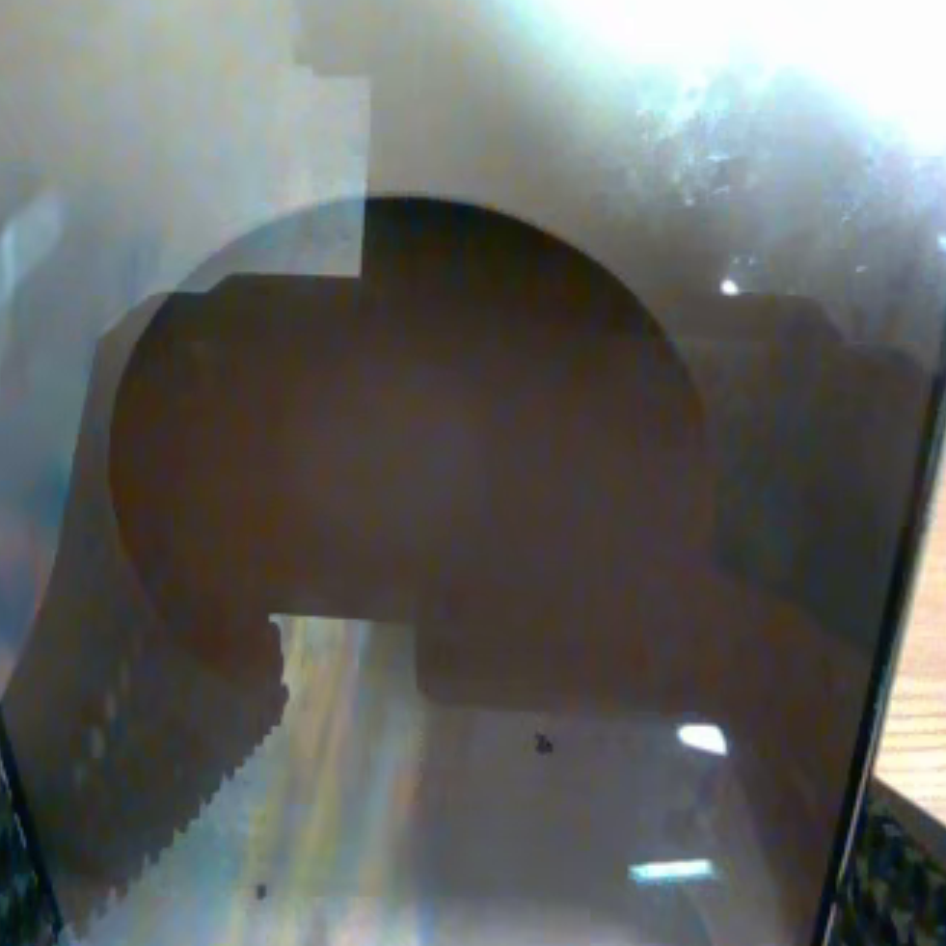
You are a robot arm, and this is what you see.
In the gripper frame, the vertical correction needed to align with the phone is 5.5 centimetres up.
